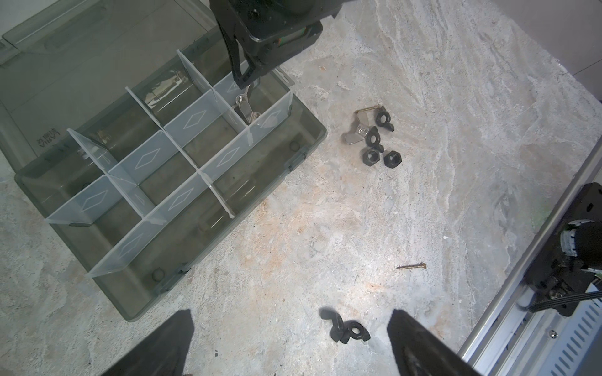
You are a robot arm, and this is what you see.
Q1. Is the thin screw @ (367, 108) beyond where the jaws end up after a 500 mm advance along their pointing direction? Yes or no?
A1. No.

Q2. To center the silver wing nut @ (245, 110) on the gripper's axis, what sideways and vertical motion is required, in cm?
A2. It's 5.9 cm left and 6.1 cm up.

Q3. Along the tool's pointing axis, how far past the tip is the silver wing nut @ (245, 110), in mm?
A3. Around 248 mm forward.

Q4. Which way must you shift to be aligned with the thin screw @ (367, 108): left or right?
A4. The answer is right.

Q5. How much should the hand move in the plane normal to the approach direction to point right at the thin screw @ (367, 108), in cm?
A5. The gripper should go 12.4 cm right and 6.0 cm up.

